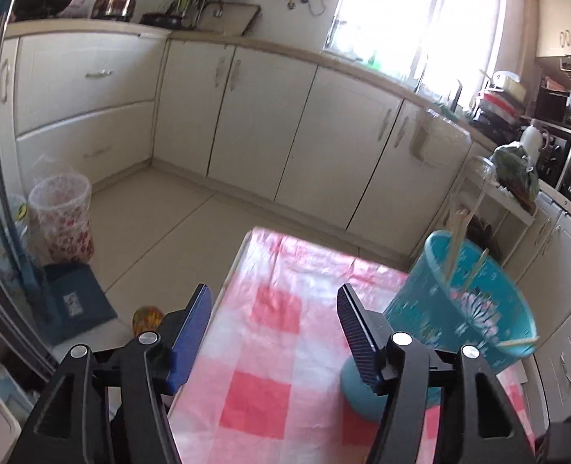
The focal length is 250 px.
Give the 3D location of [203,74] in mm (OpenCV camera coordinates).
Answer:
(-370, -721, 950)

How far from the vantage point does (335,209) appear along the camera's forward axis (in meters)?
1.16

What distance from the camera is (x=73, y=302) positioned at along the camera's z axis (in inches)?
20.66

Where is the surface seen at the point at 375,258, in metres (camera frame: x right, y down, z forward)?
(0.448, 0.132, 1.198)

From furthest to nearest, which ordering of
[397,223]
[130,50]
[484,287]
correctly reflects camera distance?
[397,223] → [130,50] → [484,287]

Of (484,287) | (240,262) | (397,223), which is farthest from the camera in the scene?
(397,223)

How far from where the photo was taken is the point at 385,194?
1.06 m

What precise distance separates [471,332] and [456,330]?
0.40 inches

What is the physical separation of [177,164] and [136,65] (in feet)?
1.92

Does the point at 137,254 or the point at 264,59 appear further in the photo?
the point at 264,59

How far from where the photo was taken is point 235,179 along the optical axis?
1.20 m

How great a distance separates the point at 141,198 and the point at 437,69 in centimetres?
188.7

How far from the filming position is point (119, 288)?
0.66m

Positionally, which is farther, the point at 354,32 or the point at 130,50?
the point at 354,32

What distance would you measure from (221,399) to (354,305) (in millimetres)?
152

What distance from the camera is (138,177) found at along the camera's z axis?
1160 mm

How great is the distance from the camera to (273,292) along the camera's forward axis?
286mm

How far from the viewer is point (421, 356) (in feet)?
0.21

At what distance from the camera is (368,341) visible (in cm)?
8.0

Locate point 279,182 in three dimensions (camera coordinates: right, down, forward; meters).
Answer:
(-0.025, -0.232, 1.156)

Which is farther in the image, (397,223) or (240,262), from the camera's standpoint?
(397,223)

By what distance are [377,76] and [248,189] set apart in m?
0.79

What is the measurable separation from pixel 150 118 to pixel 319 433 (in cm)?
138.2
